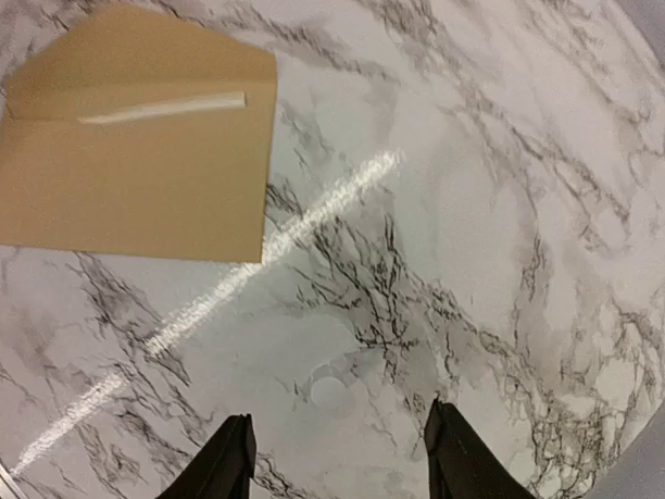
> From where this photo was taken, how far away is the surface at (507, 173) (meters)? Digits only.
0.223
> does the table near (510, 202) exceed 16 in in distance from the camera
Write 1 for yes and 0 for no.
0
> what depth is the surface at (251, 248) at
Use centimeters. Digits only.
20.9
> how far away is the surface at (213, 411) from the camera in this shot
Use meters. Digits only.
0.207
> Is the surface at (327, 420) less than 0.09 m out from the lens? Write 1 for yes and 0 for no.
0
